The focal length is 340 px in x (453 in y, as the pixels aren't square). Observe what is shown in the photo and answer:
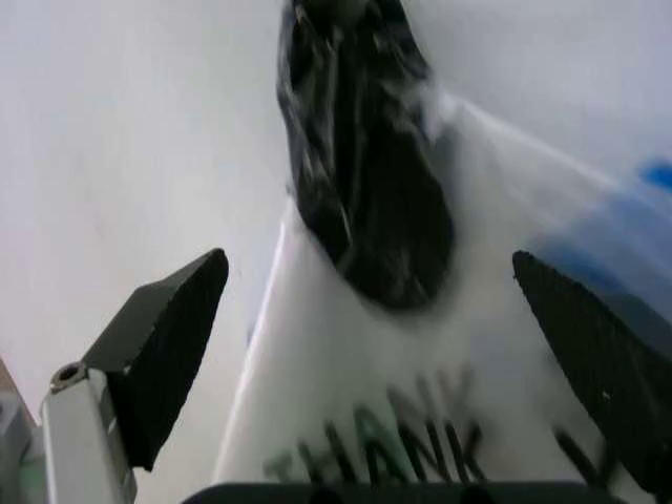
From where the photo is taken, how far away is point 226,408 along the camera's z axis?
322 mm

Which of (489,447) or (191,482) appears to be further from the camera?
(191,482)

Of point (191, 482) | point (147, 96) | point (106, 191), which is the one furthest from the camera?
point (191, 482)

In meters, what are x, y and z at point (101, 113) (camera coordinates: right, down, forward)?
(-0.200, -0.090, 0.291)

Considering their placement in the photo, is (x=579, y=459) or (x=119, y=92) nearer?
(x=579, y=459)

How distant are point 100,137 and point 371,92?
0.276 meters

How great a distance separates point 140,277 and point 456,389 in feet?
0.984

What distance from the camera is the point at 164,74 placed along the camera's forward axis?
0.244m

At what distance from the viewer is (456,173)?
14.6 centimetres

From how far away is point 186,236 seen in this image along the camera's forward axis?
11.09 inches

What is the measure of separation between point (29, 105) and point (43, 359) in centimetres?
33.1

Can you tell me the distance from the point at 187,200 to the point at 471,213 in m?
0.214

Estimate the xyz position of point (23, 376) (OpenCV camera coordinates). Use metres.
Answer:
(-0.542, 0.161, 0.588)

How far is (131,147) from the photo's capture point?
28.4cm

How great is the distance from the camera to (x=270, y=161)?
22.1 cm

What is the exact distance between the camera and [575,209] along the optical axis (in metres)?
0.119

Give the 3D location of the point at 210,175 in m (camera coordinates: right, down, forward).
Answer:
(-0.090, -0.043, 0.250)

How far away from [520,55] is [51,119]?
0.399m

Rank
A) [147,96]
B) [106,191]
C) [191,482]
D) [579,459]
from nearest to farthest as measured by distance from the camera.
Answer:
[579,459]
[147,96]
[106,191]
[191,482]

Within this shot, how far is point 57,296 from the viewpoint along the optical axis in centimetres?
43.5

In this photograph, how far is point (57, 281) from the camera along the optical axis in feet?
1.388

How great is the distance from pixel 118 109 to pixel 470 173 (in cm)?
27.9

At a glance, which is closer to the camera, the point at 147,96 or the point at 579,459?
the point at 579,459
